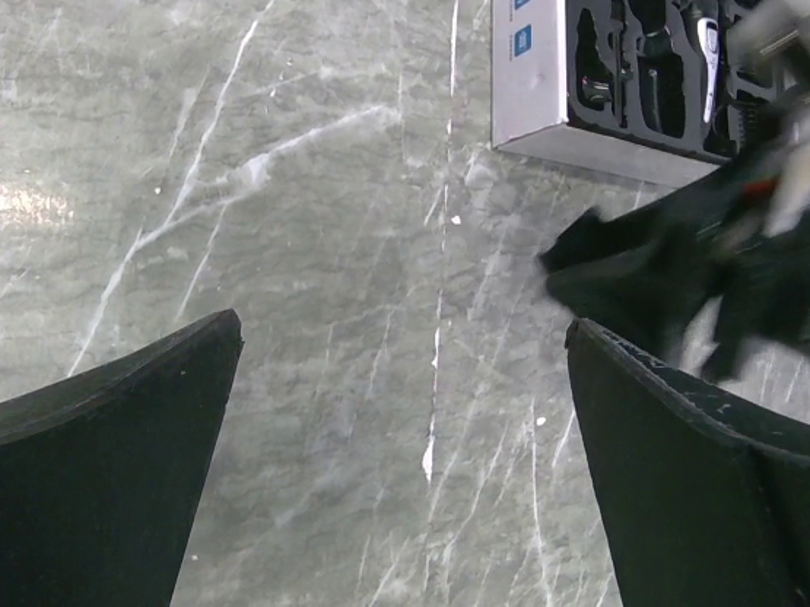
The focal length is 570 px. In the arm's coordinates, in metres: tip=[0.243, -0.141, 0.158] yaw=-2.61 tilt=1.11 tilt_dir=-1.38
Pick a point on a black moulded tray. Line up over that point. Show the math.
Black moulded tray: pixel (635, 60)
Where the gripper would land: (236, 327)
Gap right in the image ≈ 0.223 m
Gap up in the image ≈ 0.173 m
Image right, in the arm's axes = (cos(yaw), sin(yaw)) = (cos(-2.61), sin(-2.61)) = (-0.862, -0.507)
Image up, in the arm's axes = (-sin(yaw), cos(yaw)) = (0.507, -0.862)
Move = gap right · image right + gap up · image up = 0.223 · (-0.862, -0.507) + 0.173 · (0.507, -0.862) = (-0.105, -0.262) m
Goal = tip + move = (0.243, -0.141) + (-0.105, -0.262) = (0.138, -0.403) m
Length of the move = √((-0.105)² + (-0.262)²) = 0.282 m
Lined up before the move (within 0.02 m)? 0.282 ≥ 0.02, so no
